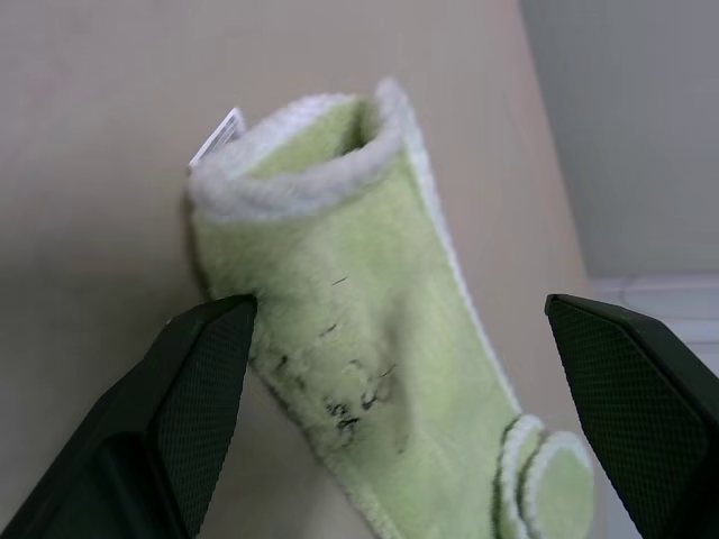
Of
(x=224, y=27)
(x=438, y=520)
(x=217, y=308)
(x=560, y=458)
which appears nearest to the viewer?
(x=217, y=308)

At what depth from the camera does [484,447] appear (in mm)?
208

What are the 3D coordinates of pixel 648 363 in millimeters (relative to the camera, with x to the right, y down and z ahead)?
(44, 14, 66)

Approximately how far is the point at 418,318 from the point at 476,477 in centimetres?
8.6

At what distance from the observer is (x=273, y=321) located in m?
0.102

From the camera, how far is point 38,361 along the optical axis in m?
0.079

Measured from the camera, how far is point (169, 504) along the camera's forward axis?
0.061 m

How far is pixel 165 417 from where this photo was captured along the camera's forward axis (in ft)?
0.199

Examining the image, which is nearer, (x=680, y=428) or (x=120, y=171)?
(x=680, y=428)

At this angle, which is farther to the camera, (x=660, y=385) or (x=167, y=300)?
(x=167, y=300)

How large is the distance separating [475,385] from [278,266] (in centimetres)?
14.2

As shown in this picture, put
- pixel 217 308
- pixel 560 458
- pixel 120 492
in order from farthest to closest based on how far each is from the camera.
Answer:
pixel 560 458
pixel 217 308
pixel 120 492

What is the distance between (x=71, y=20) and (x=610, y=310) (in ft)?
0.403

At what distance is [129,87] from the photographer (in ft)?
0.322

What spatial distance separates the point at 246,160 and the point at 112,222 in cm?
3.2

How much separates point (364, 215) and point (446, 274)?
6.7 cm

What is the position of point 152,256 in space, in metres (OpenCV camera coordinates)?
(-0.045, -0.003, 0.096)

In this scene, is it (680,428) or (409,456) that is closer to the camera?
(680,428)

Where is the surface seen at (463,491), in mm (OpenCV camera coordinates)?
(43, 91, 182)

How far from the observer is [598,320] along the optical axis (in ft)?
0.268

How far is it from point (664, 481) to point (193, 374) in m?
0.074

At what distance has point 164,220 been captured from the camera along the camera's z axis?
9.8 centimetres

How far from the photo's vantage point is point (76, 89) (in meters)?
0.090
